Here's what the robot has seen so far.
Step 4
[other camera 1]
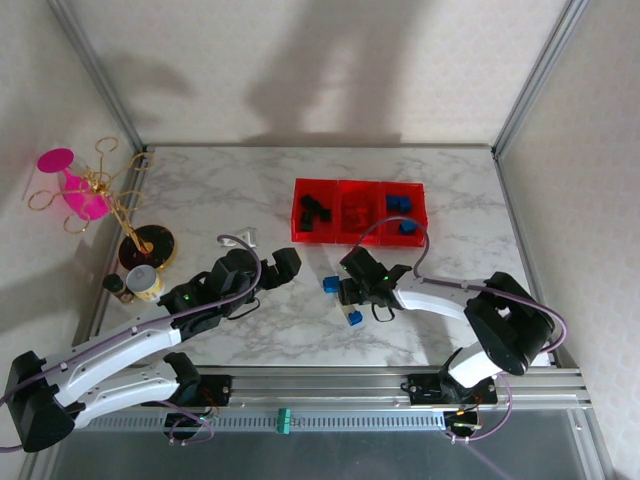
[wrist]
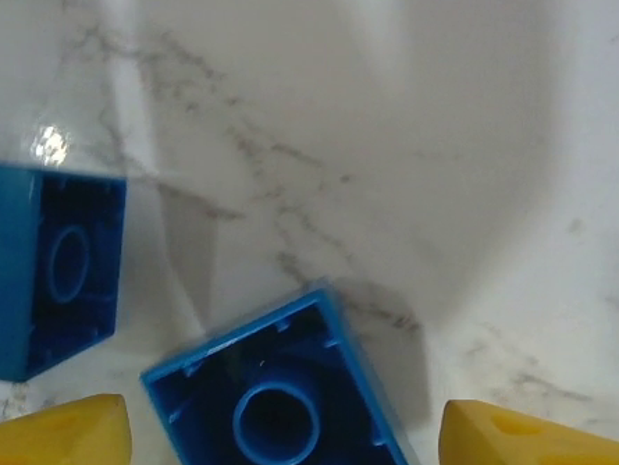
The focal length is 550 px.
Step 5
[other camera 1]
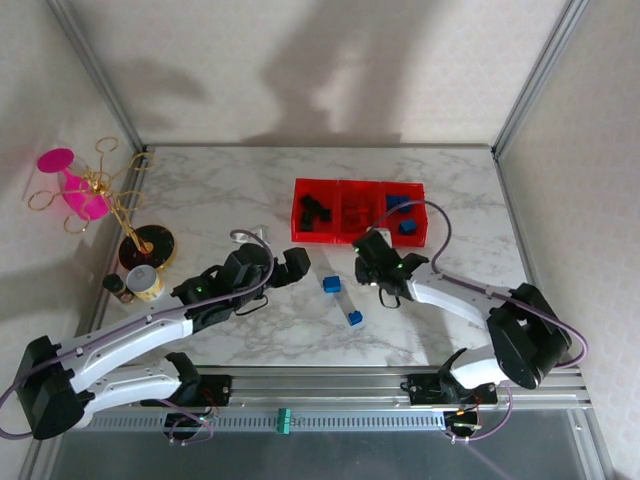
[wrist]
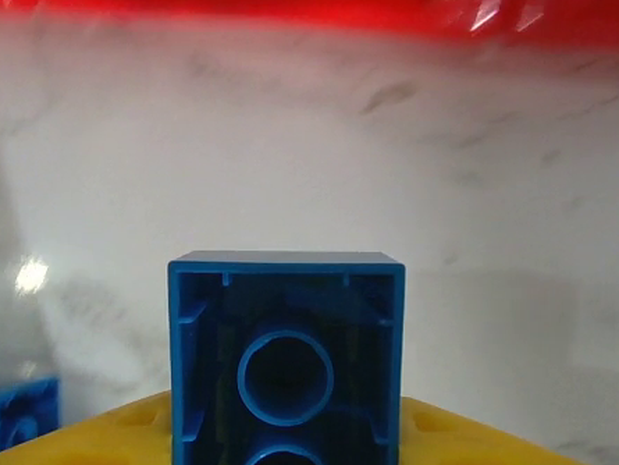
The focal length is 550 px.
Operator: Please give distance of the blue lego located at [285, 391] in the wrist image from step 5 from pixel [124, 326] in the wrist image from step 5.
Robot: 9.1 cm
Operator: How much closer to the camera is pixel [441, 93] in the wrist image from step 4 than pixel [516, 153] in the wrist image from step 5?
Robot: 5.6 cm
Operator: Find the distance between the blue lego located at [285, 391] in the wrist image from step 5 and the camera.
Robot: 8.3 cm
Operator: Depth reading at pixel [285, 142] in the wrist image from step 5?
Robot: 16.1 cm
